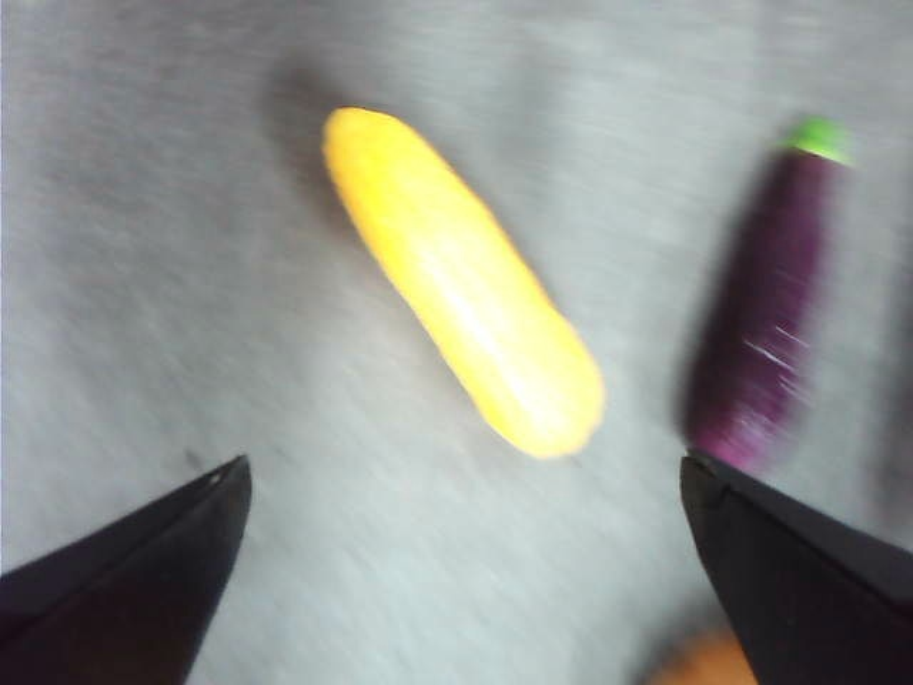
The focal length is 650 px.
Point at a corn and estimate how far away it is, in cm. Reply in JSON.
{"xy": [460, 281], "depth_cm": 21.0}
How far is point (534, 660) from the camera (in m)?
0.275
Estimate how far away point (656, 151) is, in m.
0.277
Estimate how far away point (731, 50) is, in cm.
28.8
